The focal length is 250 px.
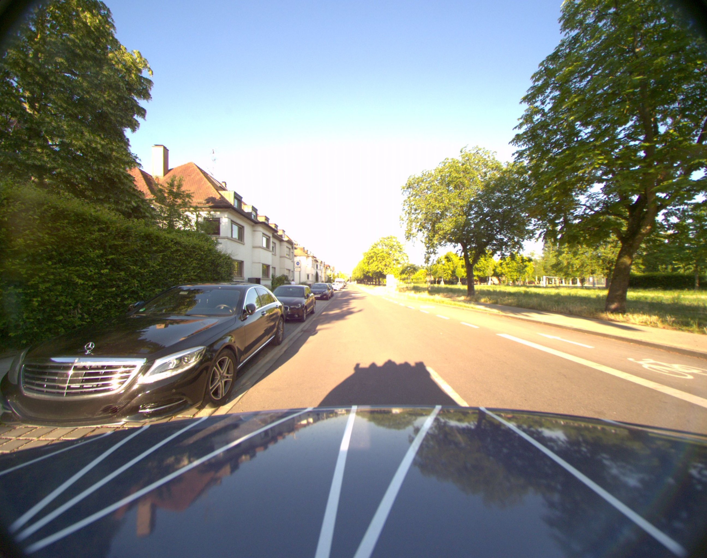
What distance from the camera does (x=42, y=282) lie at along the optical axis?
4.68m

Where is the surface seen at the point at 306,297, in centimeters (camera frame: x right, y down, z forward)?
(-207, 65, 1060)

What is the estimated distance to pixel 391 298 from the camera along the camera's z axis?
22.7 metres

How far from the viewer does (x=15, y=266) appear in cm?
422

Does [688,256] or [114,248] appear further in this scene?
[688,256]

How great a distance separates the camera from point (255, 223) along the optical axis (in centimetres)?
2283

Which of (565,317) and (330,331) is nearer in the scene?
(330,331)

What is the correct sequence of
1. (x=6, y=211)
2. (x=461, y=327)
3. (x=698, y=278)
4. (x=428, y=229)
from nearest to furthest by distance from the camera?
(x=6, y=211)
(x=461, y=327)
(x=428, y=229)
(x=698, y=278)

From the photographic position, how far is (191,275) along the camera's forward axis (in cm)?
906

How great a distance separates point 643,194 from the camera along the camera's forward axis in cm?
657

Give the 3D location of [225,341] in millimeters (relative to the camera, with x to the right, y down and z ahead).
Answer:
(-1674, 770, 3202)

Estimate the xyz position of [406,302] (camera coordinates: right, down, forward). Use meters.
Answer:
(3.86, 1.55, 18.41)

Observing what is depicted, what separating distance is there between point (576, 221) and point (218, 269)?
557 inches

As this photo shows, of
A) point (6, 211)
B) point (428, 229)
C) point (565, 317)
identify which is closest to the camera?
point (6, 211)

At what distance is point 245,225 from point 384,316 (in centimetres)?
1621

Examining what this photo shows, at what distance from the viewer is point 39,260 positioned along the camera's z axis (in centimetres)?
458

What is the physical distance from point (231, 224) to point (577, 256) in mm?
40831

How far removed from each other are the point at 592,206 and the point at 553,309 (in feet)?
17.5

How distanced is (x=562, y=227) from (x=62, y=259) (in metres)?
14.6

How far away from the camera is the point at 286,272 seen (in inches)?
1290

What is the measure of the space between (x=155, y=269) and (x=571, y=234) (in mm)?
13183

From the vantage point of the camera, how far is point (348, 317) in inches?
464

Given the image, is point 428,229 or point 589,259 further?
point 589,259
